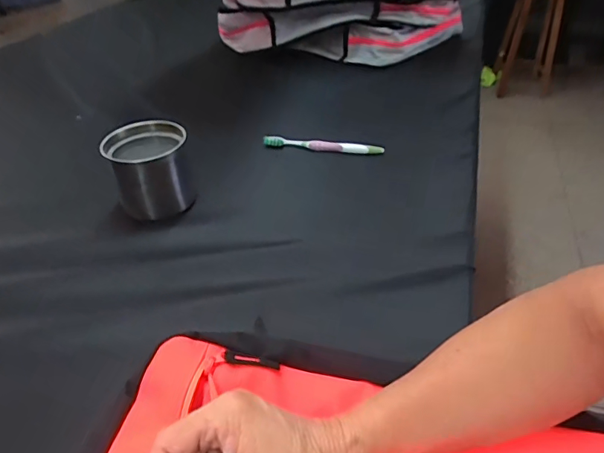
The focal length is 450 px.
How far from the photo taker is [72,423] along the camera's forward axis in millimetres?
348

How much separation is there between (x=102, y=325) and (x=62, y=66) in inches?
32.00

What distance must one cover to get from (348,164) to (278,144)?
116mm

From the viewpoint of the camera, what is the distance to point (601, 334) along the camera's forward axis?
1.036 ft

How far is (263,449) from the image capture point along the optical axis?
0.27m

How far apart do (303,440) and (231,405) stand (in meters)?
0.05

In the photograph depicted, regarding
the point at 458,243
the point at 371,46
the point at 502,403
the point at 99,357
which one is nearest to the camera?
the point at 502,403

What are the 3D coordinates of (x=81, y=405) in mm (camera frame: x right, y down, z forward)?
(-177, 144, 361)

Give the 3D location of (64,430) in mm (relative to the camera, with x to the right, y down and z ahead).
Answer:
(-182, 157, 346)

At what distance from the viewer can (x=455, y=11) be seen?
1110mm

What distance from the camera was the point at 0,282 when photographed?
0.50 meters

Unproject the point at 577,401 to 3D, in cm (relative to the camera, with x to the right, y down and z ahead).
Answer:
(19.4, 12.4, 31.7)

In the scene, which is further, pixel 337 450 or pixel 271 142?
pixel 271 142

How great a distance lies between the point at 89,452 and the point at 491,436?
11.09 inches

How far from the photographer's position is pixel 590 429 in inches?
12.97

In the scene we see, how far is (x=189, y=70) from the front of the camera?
4.026ft

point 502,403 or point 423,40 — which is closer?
point 502,403

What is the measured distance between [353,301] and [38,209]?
0.43 meters

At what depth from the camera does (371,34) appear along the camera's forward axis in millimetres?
1008

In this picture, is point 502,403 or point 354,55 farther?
point 354,55

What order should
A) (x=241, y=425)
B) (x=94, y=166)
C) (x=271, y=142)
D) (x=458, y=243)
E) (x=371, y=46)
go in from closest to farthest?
(x=241, y=425) → (x=458, y=243) → (x=94, y=166) → (x=271, y=142) → (x=371, y=46)

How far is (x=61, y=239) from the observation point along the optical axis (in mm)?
558

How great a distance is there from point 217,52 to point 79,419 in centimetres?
100.9
